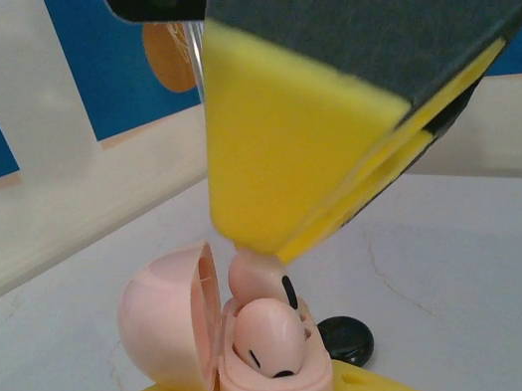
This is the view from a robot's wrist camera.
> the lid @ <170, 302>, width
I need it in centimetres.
That'd be about 2.0 centimetres.
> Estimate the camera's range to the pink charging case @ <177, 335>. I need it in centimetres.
6.5 centimetres, roughly.
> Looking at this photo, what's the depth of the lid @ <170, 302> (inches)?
The camera is 2.6 inches from the lid @ <170, 302>.
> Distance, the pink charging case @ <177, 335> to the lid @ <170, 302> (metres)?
Close to 0.006 metres.
